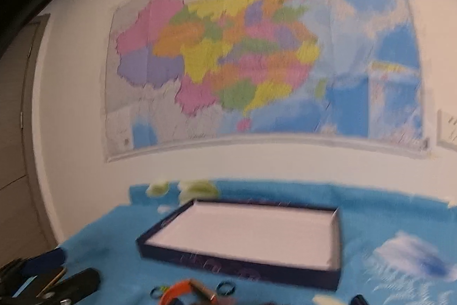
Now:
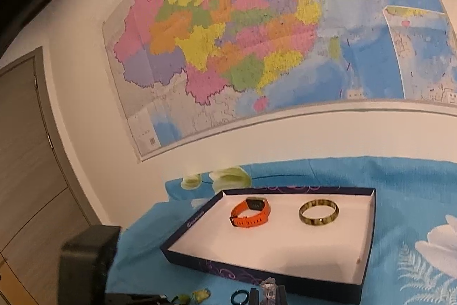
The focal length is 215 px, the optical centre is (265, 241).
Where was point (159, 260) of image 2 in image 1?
[130, 254]
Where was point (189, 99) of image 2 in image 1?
[176, 107]
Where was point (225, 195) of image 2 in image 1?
[197, 202]
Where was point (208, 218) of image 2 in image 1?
[180, 221]
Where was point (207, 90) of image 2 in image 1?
[196, 102]
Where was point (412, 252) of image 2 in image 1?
[372, 255]
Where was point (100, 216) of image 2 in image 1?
[49, 213]
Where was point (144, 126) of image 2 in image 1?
[122, 126]
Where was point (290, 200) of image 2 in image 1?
[260, 213]
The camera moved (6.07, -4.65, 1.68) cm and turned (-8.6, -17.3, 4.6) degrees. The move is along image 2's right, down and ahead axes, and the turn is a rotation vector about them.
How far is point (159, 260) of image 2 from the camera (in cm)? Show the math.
In image 1: (130, 254)
Lens distortion: too large to triangulate
Depth ≈ 34.5 cm
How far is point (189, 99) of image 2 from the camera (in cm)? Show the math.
In image 1: (176, 107)
Lens distortion: too large to triangulate
Depth ≈ 41.4 cm
